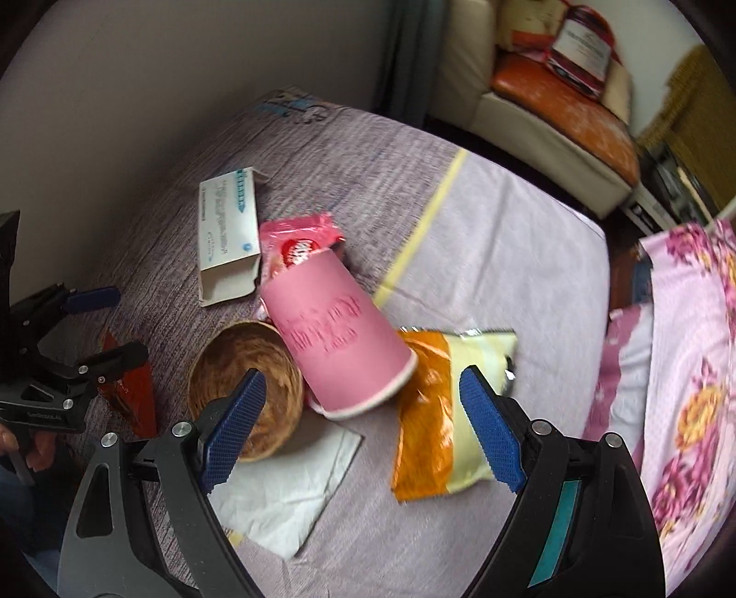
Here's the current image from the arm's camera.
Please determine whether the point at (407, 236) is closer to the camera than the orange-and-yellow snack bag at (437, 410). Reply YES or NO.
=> NO.
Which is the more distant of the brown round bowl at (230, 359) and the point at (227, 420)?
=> The brown round bowl at (230, 359).
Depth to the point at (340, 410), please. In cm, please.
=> Roughly 14 cm.
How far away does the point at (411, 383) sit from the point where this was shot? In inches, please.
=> Roughly 8 in.
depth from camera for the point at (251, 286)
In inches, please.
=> Roughly 9 in.
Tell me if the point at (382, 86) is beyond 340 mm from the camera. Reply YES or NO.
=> YES.
